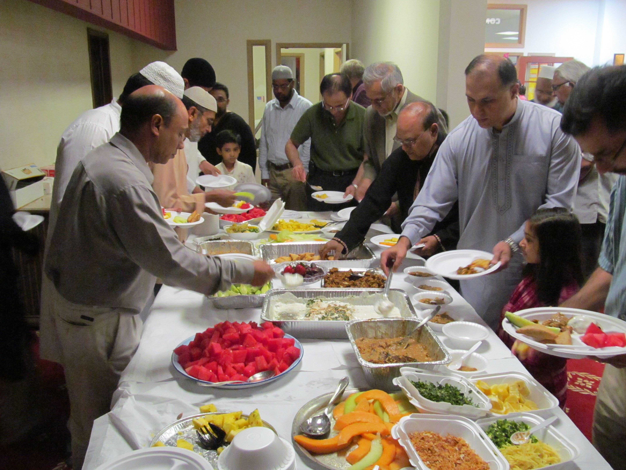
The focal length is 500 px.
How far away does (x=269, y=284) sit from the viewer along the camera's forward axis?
79.5 inches

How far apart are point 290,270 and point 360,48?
5217mm

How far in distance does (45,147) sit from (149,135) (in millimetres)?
2854

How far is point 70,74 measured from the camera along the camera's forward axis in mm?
4508

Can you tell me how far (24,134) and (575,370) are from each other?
13.1 ft

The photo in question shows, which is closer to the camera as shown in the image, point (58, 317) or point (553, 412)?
point (553, 412)

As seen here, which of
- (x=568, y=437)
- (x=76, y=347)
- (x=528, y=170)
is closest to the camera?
(x=568, y=437)

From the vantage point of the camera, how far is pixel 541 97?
4.67 meters

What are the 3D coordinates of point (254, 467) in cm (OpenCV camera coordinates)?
(-11, 45, 96)

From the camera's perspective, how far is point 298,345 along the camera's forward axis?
4.99 ft

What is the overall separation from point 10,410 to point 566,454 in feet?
3.99

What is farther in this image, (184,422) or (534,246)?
(534,246)

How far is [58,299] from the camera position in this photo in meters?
1.69

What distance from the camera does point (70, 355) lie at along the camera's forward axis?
67.6 inches

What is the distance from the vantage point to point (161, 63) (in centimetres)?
240

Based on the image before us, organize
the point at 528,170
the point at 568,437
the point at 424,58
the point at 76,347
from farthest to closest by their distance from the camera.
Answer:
1. the point at 424,58
2. the point at 528,170
3. the point at 76,347
4. the point at 568,437

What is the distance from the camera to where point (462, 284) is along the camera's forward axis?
2.52 metres

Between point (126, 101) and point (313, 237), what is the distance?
144 cm

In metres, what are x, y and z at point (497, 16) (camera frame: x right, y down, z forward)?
(2.82, -3.35, 7.65)

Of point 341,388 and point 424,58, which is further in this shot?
point 424,58

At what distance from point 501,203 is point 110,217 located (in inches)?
64.6

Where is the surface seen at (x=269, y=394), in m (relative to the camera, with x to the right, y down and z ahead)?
(-0.12, 0.43, 1.34)

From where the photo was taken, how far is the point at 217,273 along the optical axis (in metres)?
1.57
